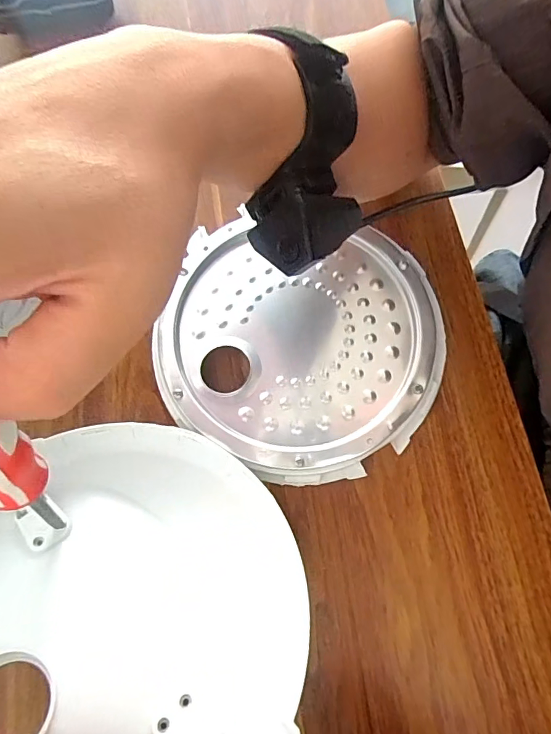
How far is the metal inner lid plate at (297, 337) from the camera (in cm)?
30.4
